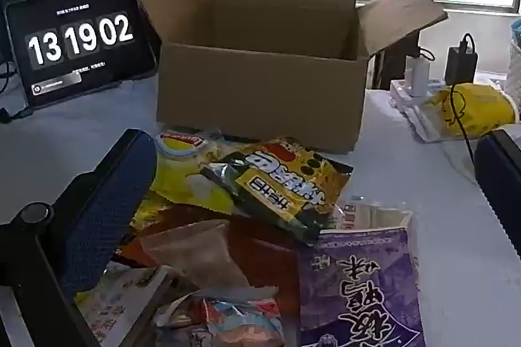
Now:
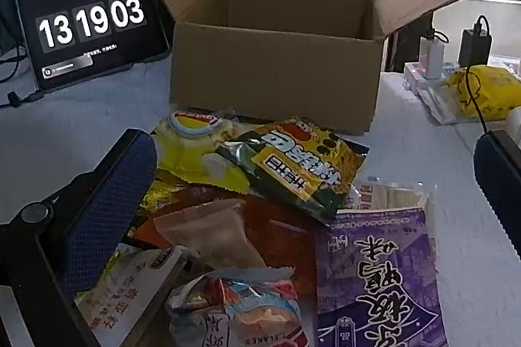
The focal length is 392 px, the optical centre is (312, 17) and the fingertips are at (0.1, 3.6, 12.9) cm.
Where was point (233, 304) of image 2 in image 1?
[216, 323]
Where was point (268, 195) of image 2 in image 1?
[253, 215]
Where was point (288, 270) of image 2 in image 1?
[271, 289]
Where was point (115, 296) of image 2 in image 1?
[103, 312]
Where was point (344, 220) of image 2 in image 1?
[327, 240]
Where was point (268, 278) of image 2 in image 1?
[251, 298]
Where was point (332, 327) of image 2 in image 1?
[314, 344]
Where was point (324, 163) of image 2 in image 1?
[308, 183]
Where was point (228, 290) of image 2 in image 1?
[211, 310]
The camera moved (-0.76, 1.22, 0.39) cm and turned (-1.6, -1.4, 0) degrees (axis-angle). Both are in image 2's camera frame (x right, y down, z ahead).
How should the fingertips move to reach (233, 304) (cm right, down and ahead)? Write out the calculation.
Same point in image 1: (216, 323)
Lens distortion: too large to triangulate
Depth by eye ≈ 17.8 cm
Right of the camera ≈ -4.6 cm
Down from the camera ≈ 16.6 cm
Offset = (right, down, depth) - fingertips = (-4.6, 16.6, 17.8) - (0.1, 3.6, 12.9) = (-4.7, 13.0, 4.9) cm
Between the fingers? no
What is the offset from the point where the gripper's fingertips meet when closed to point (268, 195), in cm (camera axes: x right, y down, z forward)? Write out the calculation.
Same point in image 1: (253, 215)
Lens distortion: too large to triangulate
Depth by eye ≈ 30.7 cm
Right of the camera ≈ -3.8 cm
Down from the camera ≈ 15.1 cm
Offset = (right, down, depth) - fingertips = (-3.8, 15.1, 30.7) - (0.1, 3.6, 12.9) = (-3.9, 11.5, 17.8) cm
Between the fingers? no
